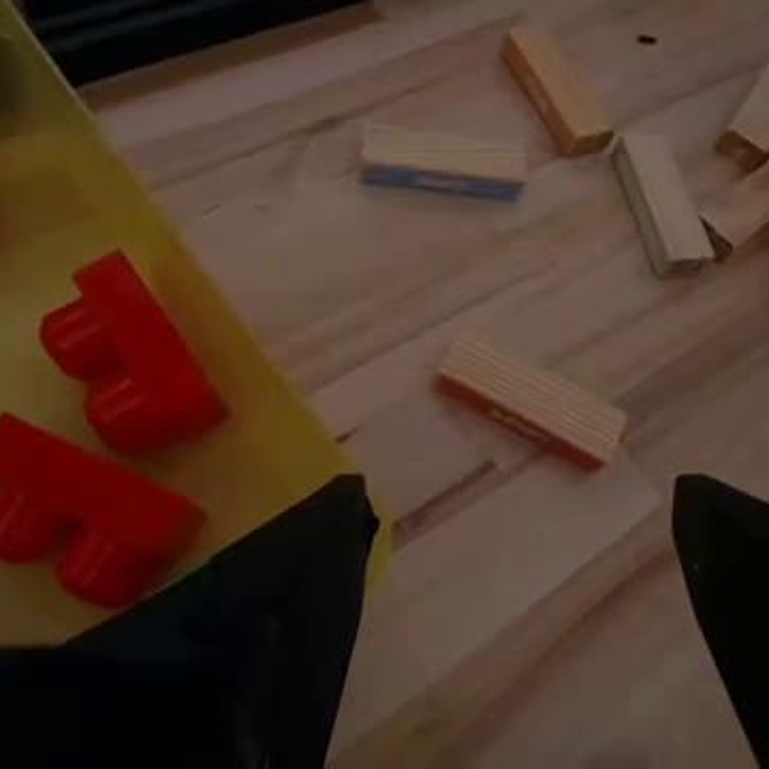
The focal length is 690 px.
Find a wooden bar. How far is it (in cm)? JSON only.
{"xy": [528, 402], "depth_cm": 27.2}
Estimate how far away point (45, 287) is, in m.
0.264
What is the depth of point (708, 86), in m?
0.391
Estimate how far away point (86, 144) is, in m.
0.245
